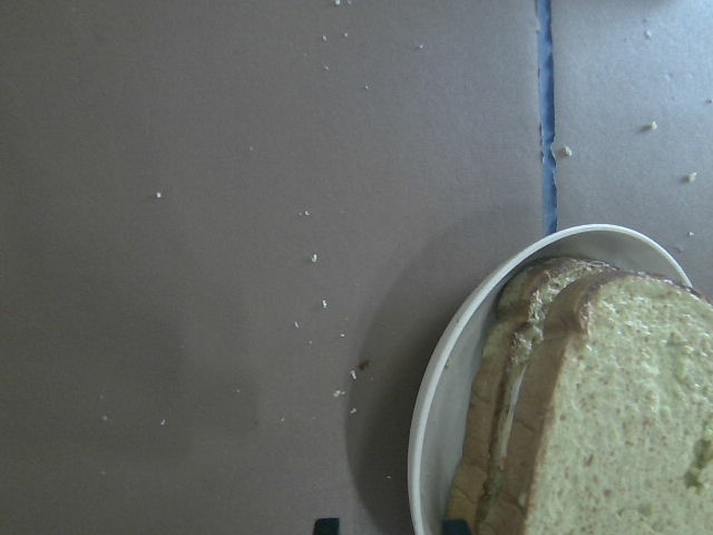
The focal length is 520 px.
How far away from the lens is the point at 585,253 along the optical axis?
25.2 cm

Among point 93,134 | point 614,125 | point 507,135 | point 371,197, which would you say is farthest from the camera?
point 614,125

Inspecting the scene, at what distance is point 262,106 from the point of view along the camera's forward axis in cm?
19.9

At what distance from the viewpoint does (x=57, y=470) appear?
6.94 inches

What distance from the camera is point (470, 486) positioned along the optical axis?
0.224 meters

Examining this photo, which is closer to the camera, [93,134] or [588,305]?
[93,134]

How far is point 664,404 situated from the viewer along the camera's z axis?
21.8 centimetres

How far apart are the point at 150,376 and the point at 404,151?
138mm

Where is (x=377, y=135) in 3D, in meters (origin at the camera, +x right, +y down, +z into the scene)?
(0.009, -0.058, 0.222)

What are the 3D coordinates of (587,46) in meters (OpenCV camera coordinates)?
(0.122, -0.118, 0.272)

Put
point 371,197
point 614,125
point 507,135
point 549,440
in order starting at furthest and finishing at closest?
point 614,125, point 507,135, point 371,197, point 549,440

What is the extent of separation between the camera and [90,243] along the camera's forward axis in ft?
0.579

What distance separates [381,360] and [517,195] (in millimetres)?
107

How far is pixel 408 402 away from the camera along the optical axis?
0.236 metres

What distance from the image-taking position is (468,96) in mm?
241

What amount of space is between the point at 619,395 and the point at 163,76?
0.700 feet

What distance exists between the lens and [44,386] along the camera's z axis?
6.81 inches

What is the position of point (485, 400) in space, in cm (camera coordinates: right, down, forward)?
(5.7, 5.8, 23.0)

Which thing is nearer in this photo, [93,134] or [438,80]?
[93,134]

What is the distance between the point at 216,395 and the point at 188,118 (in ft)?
0.340

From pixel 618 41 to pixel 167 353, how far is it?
280 mm

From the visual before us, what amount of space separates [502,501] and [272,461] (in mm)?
93
